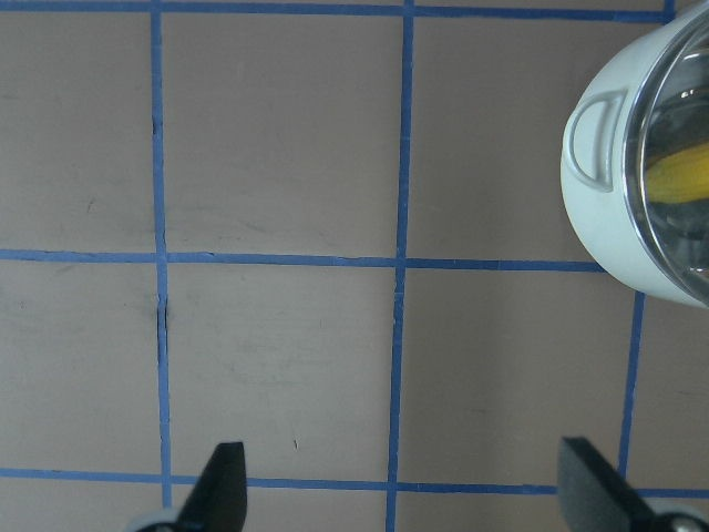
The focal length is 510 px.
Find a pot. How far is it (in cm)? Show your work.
Pixel: (598, 210)
Endpoints: (634, 41), (634, 288)
Apparent size = 288 - 41 = 247 px
True size ~ 20.7 cm
Distance = focal length * true size / apparent size = 510 * 20.7 / 247 = 42.7 cm
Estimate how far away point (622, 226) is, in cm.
38.8
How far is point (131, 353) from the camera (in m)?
0.529
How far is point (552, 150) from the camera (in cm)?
49.5
